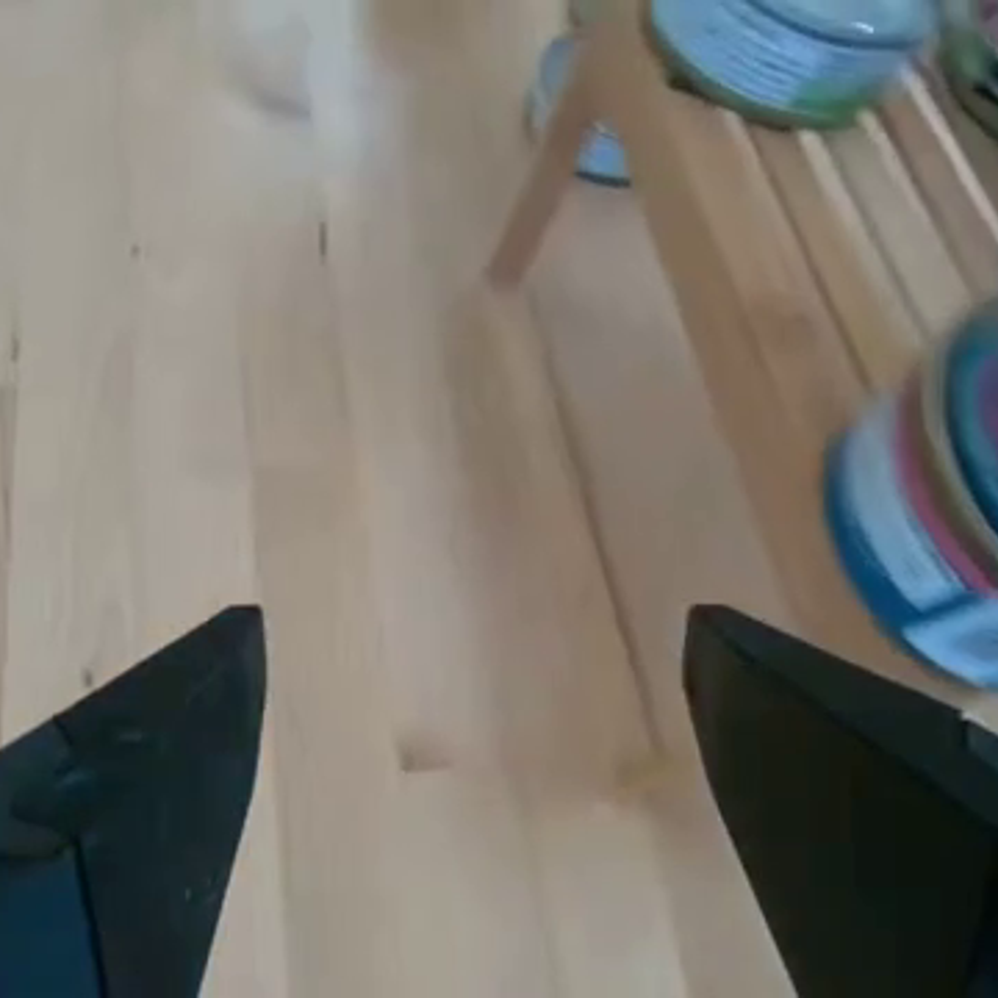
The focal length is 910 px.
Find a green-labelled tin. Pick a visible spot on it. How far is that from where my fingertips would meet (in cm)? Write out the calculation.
Where the fingertips would meet: at (484, 653), depth ≈ 10.9 cm
Green-labelled tin: at (791, 59), depth ≈ 25.7 cm
Ahead = object depth - fingertip depth = 25.7 - 10.9 = 14.8 cm
Right of the fingertips ≈ 10.3 cm
Down from the fingertips ≈ -14.5 cm
Straight-line distance = √(ahead² + right² + down²) = √(14.8² + 10.3² + (-14.5)²) = 23.1 cm
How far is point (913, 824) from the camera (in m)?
0.07
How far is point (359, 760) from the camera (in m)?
0.34
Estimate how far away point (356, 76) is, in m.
0.50
